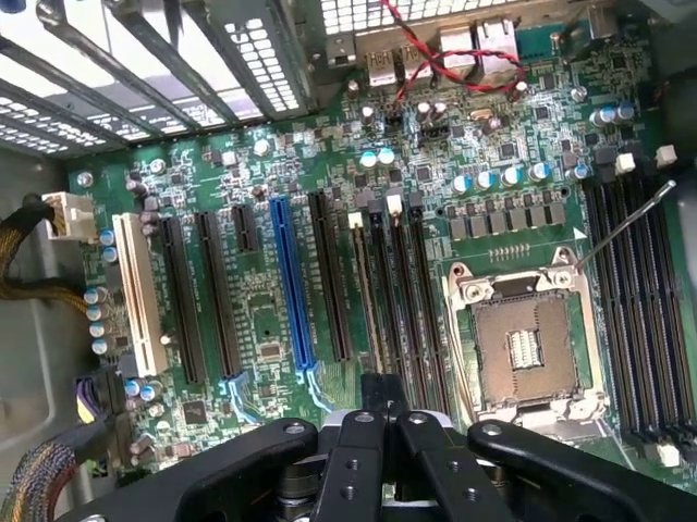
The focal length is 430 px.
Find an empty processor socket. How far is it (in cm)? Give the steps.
Location: (524, 349)
Edge pixels: (518, 298), (532, 403)
Apparent size = √((532 − 518)² + (403 − 298)²) = 106 px
True size ≈ 5.6 cm
Depth = focal length × true size / apparent size = 430 × 5.6 / 106 = 22.7 cm
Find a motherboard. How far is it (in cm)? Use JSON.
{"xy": [272, 315], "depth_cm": 23.4}
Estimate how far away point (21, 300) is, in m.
0.199
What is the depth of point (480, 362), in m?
0.227
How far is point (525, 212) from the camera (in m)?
0.223
